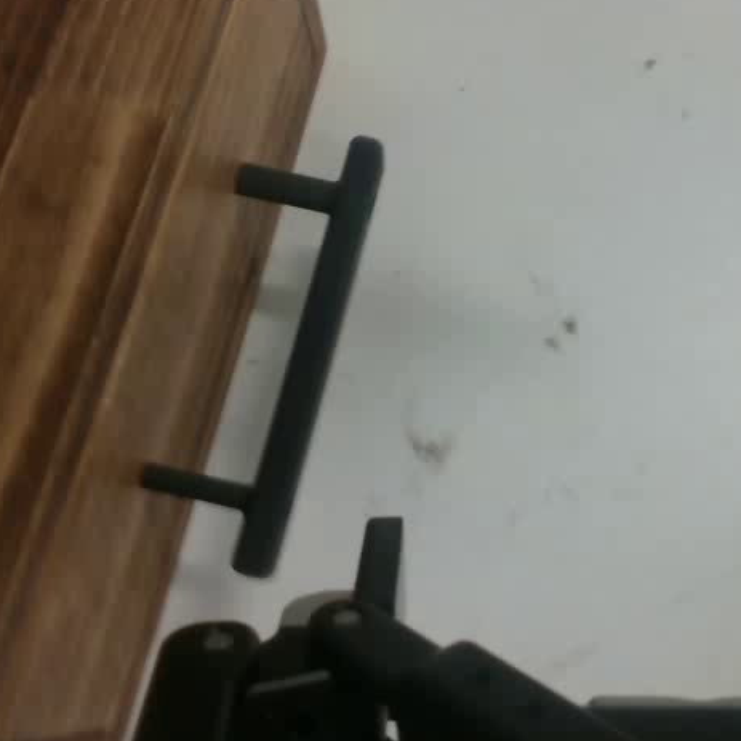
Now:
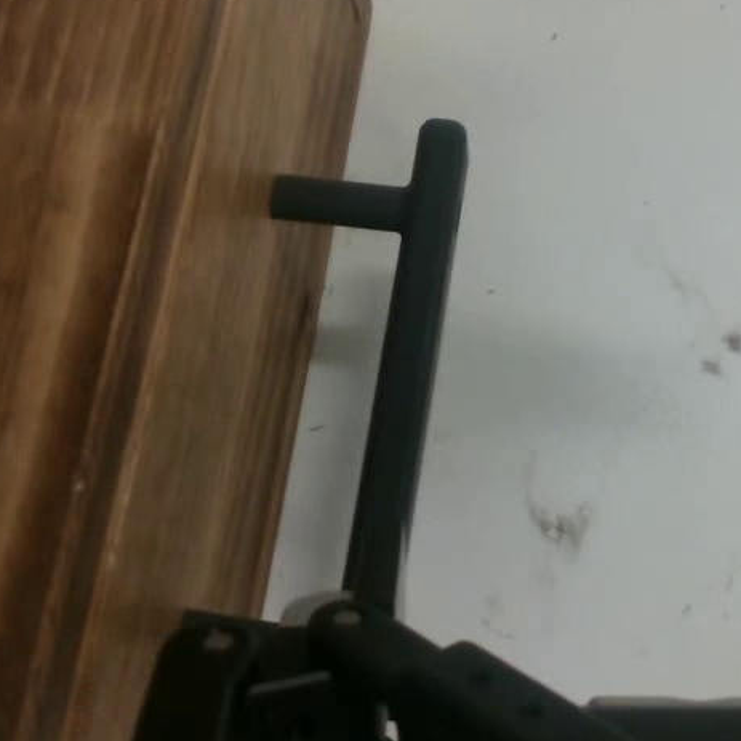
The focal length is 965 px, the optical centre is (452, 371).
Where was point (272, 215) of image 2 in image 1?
[237, 191]
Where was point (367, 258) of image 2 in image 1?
[301, 240]
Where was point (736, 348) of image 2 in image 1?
[571, 330]
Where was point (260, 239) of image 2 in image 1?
[226, 208]
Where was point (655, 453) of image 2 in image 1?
[504, 401]
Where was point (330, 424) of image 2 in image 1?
[262, 360]
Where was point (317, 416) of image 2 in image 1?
[253, 353]
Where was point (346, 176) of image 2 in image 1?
[294, 171]
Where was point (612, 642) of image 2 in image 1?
[458, 534]
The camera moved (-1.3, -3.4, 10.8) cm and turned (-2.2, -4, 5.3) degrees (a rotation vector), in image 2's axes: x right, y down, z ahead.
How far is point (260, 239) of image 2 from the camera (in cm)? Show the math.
In image 1: (226, 208)
Lens distortion: small
Corrected for the turn = (226, 208) rotated by (2.2, 4, -5.3) degrees = (279, 191)
Parallax in y = 191 - 239 = -48 px
Pixels from centre = 191 - 371 = -180 px
Depth = (focal length · move down - pixels from centre · move ahead) / parallax = (965 · (-3.4) - (-180) · 10.8) / (-48) = (-3281 - (-1944)) / (-48) = -1337 / (-48) = 27.9 cm
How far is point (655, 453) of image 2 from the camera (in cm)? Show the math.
In image 1: (504, 401)
Lens distortion: small
Corrected for the turn = (504, 401) rotated by (2.2, 4, -5.3) degrees = (573, 356)
Parallax in y = 356 - 453 = -97 px
Pixels from centre = 356 - 371 = -15 px
Depth = (focal length · move down - pixels from centre · move ahead) / parallax = (965 · (-3.4) - (-15) · 10.8) / (-97) = (-3281 - (-162)) / (-97) = -3119 / (-97) = 32.2 cm
